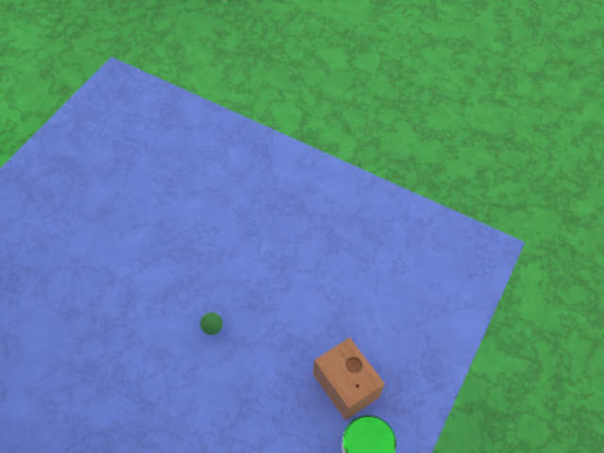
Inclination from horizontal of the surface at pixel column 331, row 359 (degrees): 0
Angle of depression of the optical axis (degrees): 58
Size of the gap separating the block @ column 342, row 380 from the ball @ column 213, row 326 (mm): 175
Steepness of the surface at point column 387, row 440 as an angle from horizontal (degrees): 0
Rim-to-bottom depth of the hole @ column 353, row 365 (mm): 12
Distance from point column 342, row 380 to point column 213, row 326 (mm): 242
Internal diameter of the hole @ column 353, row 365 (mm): 29
